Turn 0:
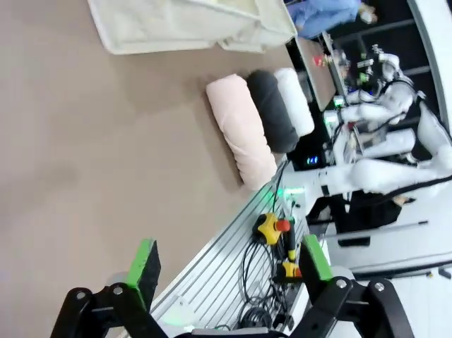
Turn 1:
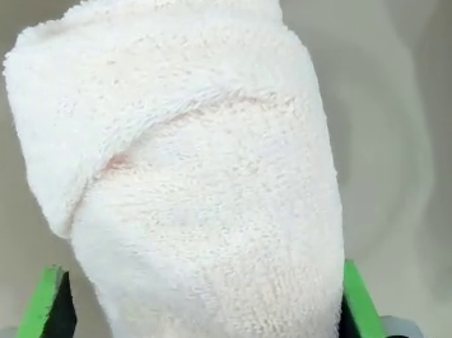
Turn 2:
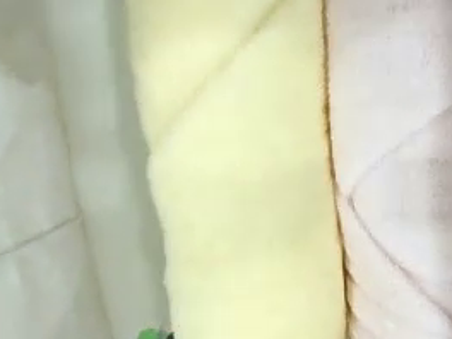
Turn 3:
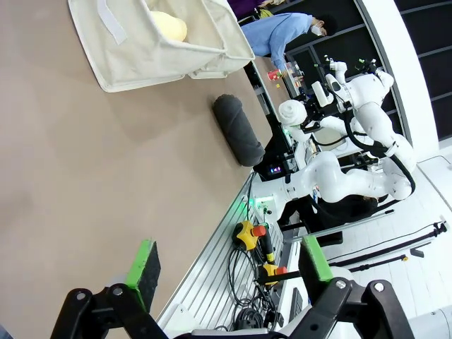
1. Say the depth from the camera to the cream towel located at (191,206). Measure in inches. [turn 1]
3.9 inches from the camera.
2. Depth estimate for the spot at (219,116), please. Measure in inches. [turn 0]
Around 18.0 inches.
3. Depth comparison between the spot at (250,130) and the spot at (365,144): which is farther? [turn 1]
I'd go with the spot at (365,144).
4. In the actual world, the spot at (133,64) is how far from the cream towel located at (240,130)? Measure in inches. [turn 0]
Around 8.5 inches.
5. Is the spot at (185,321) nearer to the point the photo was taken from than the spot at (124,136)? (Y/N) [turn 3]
N
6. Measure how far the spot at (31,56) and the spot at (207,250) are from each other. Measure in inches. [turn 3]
Around 25.3 inches.
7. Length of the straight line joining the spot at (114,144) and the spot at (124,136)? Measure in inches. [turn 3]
Close to 1.1 inches.
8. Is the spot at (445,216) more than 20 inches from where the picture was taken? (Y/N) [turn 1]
N
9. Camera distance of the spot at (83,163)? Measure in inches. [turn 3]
Maybe 11.8 inches.
